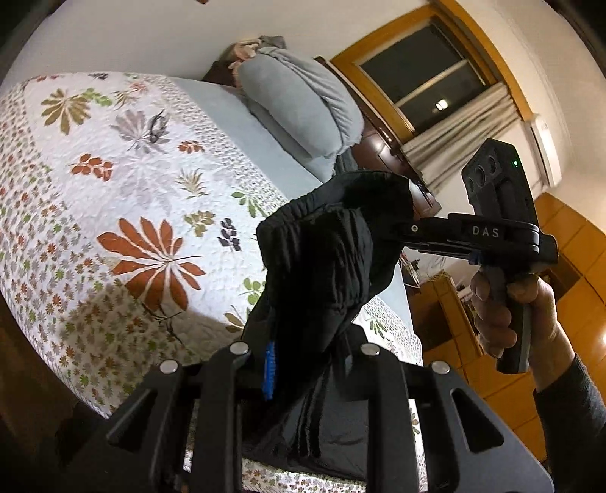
Q1. How far away does the point at (487, 211) sit from the point where this was shot in centimetres?
A1. approx. 16.9 cm

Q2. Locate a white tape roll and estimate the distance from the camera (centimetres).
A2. not in this picture

Q3. How do the bed seen at (234, 114) and the point at (436, 202) compare, which is closer to the camera?
A3. the bed seen at (234, 114)

Q4. Depth check: is the point at (453, 283) in front of the point at (207, 116) from the camera's point of view? (Y/N)
A4. N

Q5. Find a beige curtain. Give the pixel, then the depth in centimetres.
A5. (462, 125), 151.0 cm

